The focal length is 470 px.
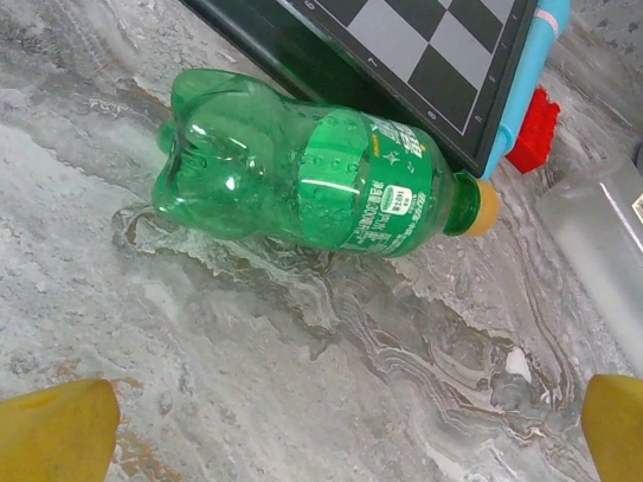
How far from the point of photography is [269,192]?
16.1 cm

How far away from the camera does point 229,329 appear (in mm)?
190

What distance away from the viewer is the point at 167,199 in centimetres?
16.2

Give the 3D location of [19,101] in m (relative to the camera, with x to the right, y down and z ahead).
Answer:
(-0.114, -0.053, 0.177)

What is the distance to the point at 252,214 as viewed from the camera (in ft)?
0.543

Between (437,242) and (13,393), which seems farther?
(437,242)

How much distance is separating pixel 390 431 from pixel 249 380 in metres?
0.071

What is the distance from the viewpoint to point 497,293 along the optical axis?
276 millimetres

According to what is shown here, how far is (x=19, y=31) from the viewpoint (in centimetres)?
18.5

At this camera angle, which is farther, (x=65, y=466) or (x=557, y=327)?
(x=557, y=327)

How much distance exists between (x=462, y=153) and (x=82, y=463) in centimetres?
20.2

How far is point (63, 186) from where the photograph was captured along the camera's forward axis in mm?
176

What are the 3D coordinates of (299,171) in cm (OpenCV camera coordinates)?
(-0.8, -2.4, 16.2)

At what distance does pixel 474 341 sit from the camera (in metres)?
0.254

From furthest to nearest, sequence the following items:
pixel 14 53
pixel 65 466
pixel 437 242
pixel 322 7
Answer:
pixel 437 242 > pixel 322 7 > pixel 14 53 > pixel 65 466

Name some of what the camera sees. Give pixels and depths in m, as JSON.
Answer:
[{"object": "checkerboard", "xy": [430, 15], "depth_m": 0.260}, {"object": "marble table", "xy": [252, 358], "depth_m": 0.191}]

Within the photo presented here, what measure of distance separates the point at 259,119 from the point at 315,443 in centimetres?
13.0

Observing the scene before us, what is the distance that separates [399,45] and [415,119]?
0.147 feet
